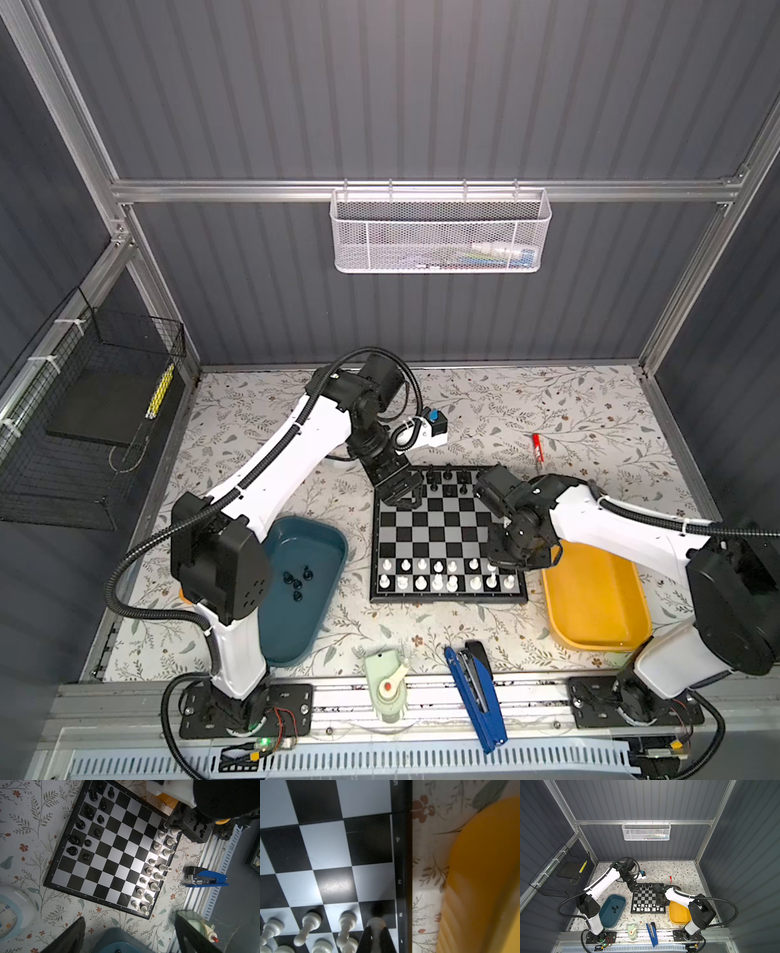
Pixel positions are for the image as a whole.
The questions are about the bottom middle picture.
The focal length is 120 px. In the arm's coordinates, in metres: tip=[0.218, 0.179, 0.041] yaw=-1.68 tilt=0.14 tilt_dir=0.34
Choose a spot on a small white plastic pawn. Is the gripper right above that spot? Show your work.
Small white plastic pawn: pixel (376, 922)
Where the gripper would land: (377, 917)
Gap right in the image ≈ 0.000 m
Gap up in the image ≈ 0.009 m, after correcting for the viewing angle (in raw pixels, the point is below the landing spot)
Image right, in the arm's axes = (cos(yaw), sin(yaw)) = (cos(-1.68), sin(-1.68)) = (-0.109, -0.994)
Image up, in the arm's axes = (-sin(yaw), cos(yaw)) = (0.994, -0.109)
Move = gap right · image right + gap up · image up = 0.000 · (-0.109, -0.994) + 0.009 · (0.994, -0.109) = (0.009, -0.001) m
New position = tip + move = (0.218, 0.179) + (0.009, -0.001) = (0.227, 0.178) m
Length of the move = √(0.009² + (-0.001)²) = 0.009 m
Lined up (within 0.02 m)? 0.009 < 0.02, so yes
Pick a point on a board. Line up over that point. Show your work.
Board: pixel (404, 853)
Where the gripper would land: (377, 917)
Gap right in the image ≈ 0.020 m
Gap up in the image ≈ 0.058 m
Image right, in the arm's axes = (cos(yaw), sin(yaw)) = (cos(-1.68), sin(-1.68)) = (-0.109, -0.994)
Image up, in the arm's axes = (-sin(yaw), cos(yaw)) = (0.994, -0.109)
Move = gap right · image right + gap up · image up = 0.020 · (-0.109, -0.994) + 0.058 · (0.994, -0.109) = (0.055, -0.026) m
New position = tip + move = (0.218, 0.179) + (0.055, -0.026) = (0.273, 0.153) m
Length of the move = √(0.055² + (-0.026)²) = 0.061 m
Lined up to begin with (within 0.02 m)? 0.061 ≥ 0.02, so no
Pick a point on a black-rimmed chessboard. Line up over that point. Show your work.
Black-rimmed chessboard: pixel (402, 835)
Where the gripper would land: (377, 917)
Gap right in the image ≈ 0.018 m
Gap up in the image ≈ 0.069 m
Image right, in the arm's axes = (cos(yaw), sin(yaw)) = (cos(-1.68), sin(-1.68)) = (-0.109, -0.994)
Image up, in the arm's axes = (-sin(yaw), cos(yaw)) = (0.994, -0.109)
Move = gap right · image right + gap up · image up = 0.018 · (-0.109, -0.994) + 0.069 · (0.994, -0.109) = (0.067, -0.025) m
New position = tip + move = (0.218, 0.179) + (0.067, -0.025) = (0.285, 0.154) m
Length of the move = √(0.067² + (-0.025)²) = 0.072 m
Lined up to begin with (within 0.02 m)? 0.072 ≥ 0.02, so no
